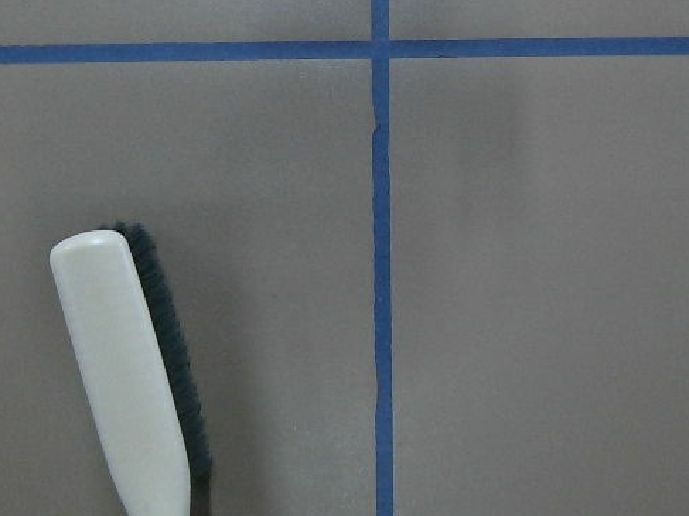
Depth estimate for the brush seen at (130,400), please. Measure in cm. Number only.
33.1
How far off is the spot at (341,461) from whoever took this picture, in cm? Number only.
37.5
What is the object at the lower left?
A white brush with dark bristles
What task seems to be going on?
It's not certain from one image, but the robot may be about to pick up the brush or sweep with it.
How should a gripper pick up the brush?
Grip it firmly by its smooth white handle, keeping clear of the dark bristles.
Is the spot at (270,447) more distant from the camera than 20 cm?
yes
